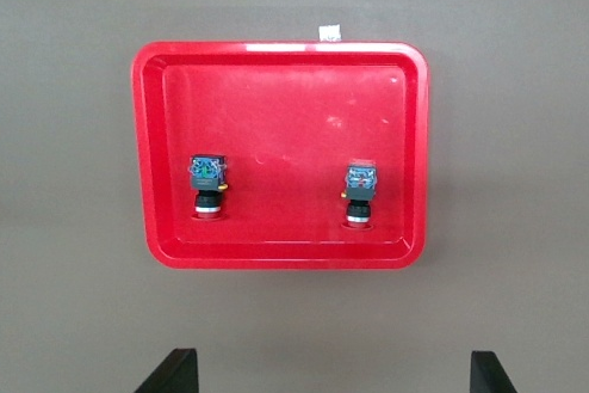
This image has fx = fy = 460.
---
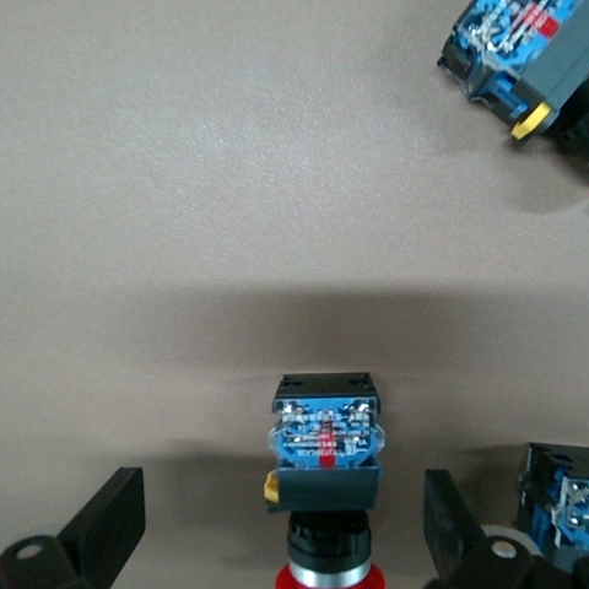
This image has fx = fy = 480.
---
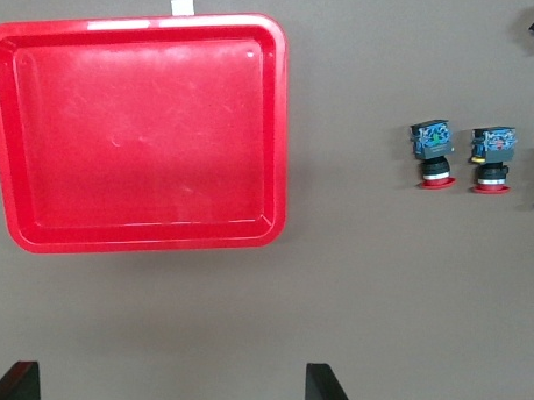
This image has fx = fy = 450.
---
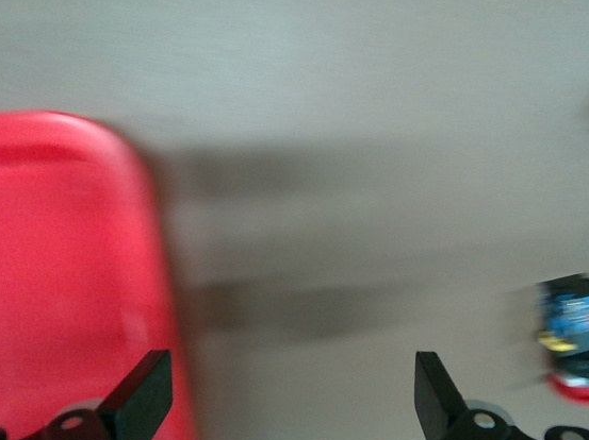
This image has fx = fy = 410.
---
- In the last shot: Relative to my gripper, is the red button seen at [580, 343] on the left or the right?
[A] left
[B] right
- B
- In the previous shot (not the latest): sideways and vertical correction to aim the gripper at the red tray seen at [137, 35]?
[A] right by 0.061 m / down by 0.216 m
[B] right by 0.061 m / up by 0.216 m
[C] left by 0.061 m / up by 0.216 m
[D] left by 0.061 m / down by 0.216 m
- C
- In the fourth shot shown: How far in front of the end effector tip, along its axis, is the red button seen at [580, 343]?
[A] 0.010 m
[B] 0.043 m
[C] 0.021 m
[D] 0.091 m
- D
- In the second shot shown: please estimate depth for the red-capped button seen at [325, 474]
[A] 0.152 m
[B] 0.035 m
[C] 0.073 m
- A
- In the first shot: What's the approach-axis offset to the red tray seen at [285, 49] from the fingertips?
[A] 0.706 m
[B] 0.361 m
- B
